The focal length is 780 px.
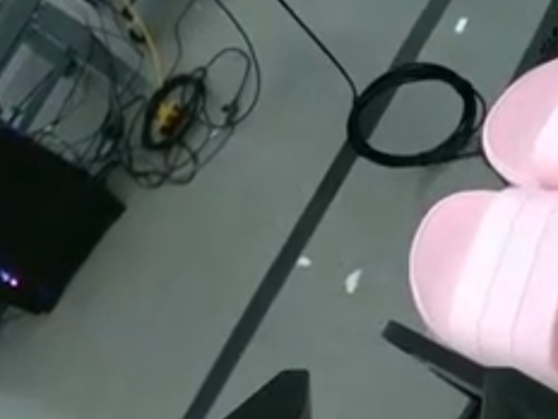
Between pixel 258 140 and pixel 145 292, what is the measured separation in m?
0.558

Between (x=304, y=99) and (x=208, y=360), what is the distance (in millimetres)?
784

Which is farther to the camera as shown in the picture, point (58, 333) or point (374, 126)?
point (58, 333)

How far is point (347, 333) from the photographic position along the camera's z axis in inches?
70.02

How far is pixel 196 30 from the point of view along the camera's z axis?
2.790m

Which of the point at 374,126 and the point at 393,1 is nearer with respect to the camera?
the point at 374,126

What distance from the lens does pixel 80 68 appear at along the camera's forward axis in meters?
2.813

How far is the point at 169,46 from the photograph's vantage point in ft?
9.329

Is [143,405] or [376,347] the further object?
[143,405]

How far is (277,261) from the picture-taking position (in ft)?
6.657

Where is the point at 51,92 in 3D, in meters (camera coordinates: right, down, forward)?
(-0.810, -0.413, 2.857)

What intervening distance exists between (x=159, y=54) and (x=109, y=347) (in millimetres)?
1107

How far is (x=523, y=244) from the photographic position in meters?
0.366

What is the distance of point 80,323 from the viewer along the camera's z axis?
8.045 feet

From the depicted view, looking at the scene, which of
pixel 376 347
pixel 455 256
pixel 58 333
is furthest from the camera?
pixel 58 333

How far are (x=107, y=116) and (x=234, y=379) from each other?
1215 mm

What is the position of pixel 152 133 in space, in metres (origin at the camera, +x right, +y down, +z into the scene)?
(-0.416, -0.248, 2.630)

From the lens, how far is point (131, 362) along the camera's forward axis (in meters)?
2.218

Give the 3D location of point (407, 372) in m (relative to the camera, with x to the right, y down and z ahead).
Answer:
(0.275, 0.347, 1.634)

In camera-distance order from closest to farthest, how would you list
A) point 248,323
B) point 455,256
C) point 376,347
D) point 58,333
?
point 455,256 < point 376,347 < point 248,323 < point 58,333

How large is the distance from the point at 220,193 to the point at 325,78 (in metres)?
0.453

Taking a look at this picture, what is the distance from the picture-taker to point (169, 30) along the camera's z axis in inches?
113.80

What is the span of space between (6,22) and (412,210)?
4.832 ft
